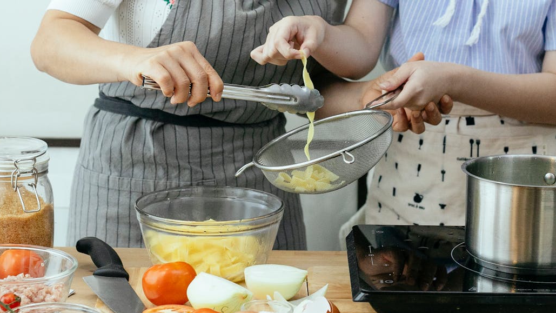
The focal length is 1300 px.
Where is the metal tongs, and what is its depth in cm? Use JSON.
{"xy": [268, 95], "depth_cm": 166.2}
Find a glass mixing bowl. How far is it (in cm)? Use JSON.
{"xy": [210, 227], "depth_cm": 164.9}
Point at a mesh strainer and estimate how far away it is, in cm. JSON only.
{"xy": [326, 151], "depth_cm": 189.8}
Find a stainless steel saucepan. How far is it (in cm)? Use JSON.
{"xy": [537, 208], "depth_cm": 149.3}
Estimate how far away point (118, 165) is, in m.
2.019
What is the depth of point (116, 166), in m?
2.020
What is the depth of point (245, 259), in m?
1.687
